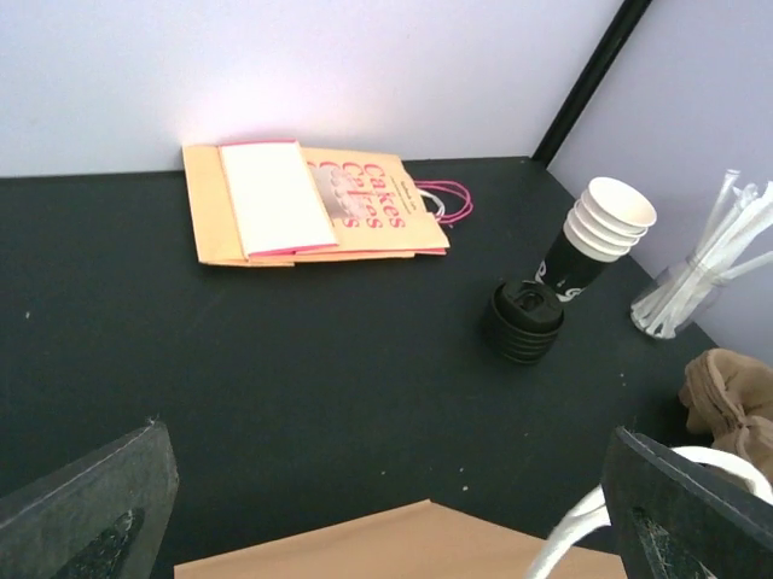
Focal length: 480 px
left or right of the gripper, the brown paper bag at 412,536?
right
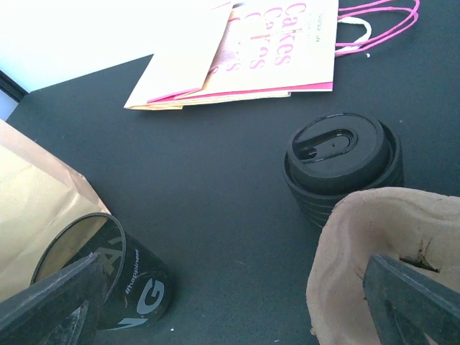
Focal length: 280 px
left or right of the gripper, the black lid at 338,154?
right
